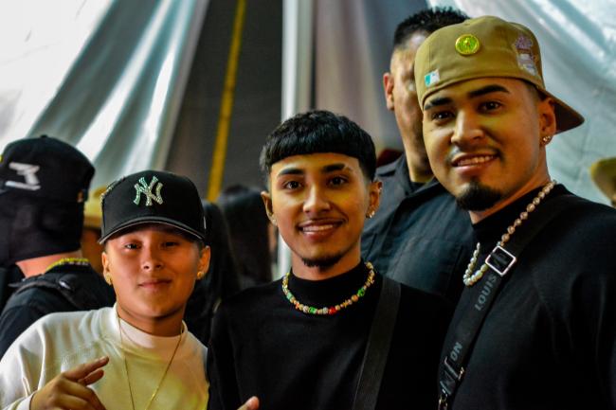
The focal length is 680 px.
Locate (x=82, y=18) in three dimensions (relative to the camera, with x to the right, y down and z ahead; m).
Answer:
(-0.91, -0.76, 2.74)

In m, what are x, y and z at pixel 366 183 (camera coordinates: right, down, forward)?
(0.12, -0.04, 1.39)

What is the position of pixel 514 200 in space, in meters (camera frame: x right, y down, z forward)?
(0.35, -0.01, 1.14)

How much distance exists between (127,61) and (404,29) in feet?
4.64

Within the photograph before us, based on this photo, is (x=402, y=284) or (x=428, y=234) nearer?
(x=402, y=284)

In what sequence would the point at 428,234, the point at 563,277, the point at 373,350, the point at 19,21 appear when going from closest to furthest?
the point at 563,277, the point at 373,350, the point at 428,234, the point at 19,21

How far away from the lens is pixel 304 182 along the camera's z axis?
133 centimetres

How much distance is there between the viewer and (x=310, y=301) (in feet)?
4.31

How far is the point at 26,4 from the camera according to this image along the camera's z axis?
2686 mm

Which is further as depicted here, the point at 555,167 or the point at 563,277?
the point at 555,167

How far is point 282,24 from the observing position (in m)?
2.98

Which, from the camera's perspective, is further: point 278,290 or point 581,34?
point 581,34

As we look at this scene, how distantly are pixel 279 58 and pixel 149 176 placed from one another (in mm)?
1639

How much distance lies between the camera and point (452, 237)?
1.57 m

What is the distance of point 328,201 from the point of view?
1.29 metres

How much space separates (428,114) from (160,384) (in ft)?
2.51

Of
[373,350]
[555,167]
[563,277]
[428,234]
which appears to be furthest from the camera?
[555,167]

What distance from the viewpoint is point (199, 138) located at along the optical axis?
303 centimetres

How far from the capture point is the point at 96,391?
4.39 ft

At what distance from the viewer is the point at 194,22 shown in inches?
116

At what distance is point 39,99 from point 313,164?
70.6 inches

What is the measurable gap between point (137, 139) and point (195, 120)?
29 cm

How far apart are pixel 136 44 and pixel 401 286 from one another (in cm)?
198
